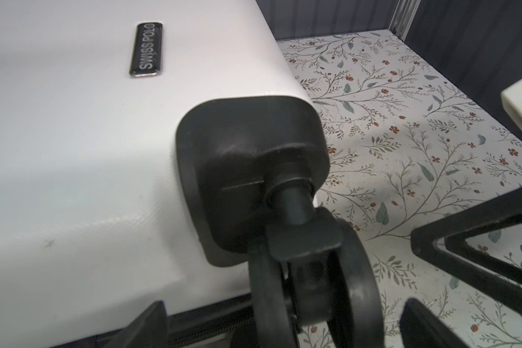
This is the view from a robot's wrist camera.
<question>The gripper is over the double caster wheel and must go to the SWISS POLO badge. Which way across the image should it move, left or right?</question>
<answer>Left.</answer>
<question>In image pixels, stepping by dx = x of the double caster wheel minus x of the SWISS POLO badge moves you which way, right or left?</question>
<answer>Right.</answer>
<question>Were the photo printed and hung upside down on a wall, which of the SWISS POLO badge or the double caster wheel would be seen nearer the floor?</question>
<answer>The SWISS POLO badge.</answer>
